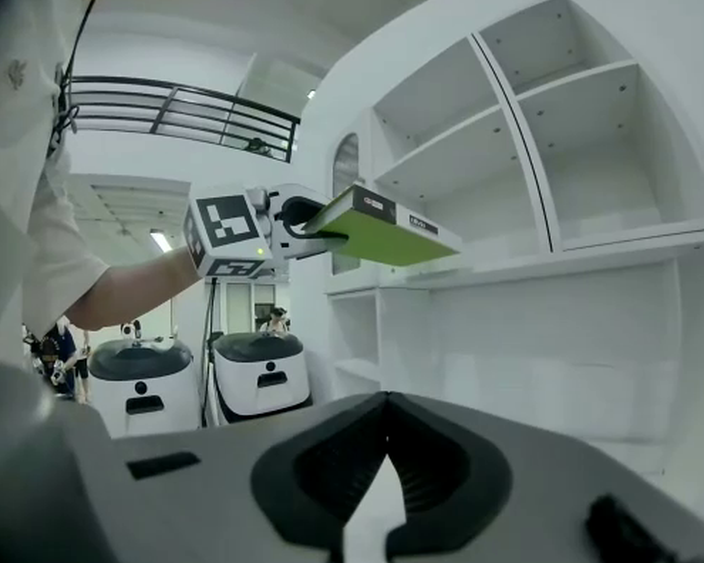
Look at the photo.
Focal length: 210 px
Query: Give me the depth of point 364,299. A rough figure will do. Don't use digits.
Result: Eighty-six centimetres.
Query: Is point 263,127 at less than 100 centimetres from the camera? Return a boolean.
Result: False
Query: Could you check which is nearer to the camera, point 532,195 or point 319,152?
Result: Point 532,195.
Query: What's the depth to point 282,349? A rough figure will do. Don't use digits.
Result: One hundred twenty-one centimetres.
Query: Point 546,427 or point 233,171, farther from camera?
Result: Point 233,171.
